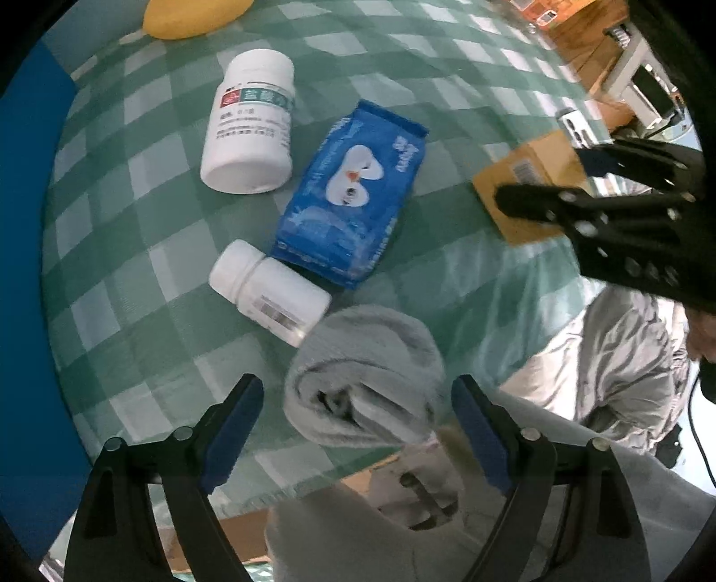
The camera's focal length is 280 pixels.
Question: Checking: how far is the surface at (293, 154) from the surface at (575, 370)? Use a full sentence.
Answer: The actual distance between the surface at (293, 154) and the surface at (575, 370) is close to 29.3 inches.

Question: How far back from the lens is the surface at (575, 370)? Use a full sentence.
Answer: Looking through the camera, the surface at (575, 370) is about 20.4 inches away.

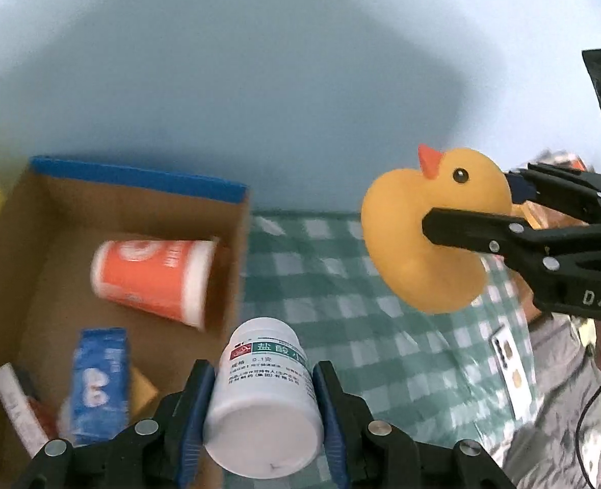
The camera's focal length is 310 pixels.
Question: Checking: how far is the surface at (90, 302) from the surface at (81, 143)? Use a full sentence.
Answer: The actual distance between the surface at (90, 302) and the surface at (81, 143) is close to 6.2 inches.

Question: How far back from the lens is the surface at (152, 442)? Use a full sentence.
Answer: Looking through the camera, the surface at (152, 442) is about 2.5 inches away.

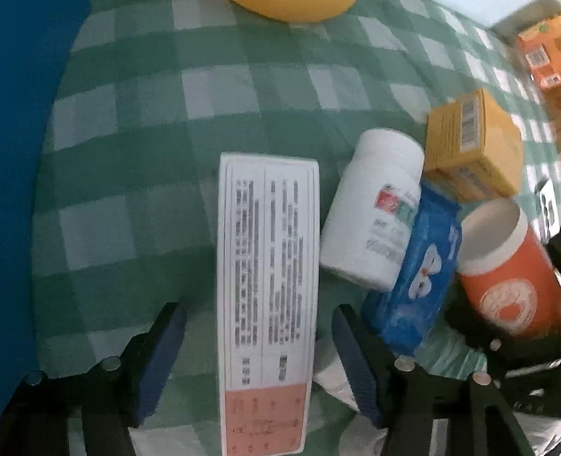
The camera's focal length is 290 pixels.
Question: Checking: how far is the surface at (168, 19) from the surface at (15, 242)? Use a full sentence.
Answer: The actual distance between the surface at (168, 19) and the surface at (15, 242) is close to 5.6 inches.

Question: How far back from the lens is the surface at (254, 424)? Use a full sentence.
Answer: Looking through the camera, the surface at (254, 424) is about 3.9 inches away.

